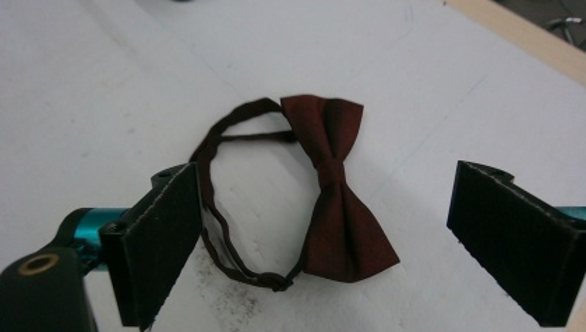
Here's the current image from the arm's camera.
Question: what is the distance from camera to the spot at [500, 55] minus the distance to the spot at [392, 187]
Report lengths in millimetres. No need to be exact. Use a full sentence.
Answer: Along the optical axis, the spot at [500, 55] lies beyond the spot at [392, 187] by 50 mm.

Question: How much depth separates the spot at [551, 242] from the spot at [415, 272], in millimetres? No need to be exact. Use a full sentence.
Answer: From the camera, the spot at [415, 272] is more distant than the spot at [551, 242] by 110 mm.

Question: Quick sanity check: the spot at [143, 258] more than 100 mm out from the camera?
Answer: No

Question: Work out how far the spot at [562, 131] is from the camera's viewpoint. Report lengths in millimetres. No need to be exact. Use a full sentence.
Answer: The spot at [562, 131] has a depth from the camera of 217 mm.

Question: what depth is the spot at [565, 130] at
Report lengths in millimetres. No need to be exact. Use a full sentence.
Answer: The picture puts the spot at [565, 130] at a depth of 218 mm.

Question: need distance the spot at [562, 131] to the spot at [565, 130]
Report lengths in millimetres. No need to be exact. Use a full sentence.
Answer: The spot at [562, 131] and the spot at [565, 130] are 3 mm apart.

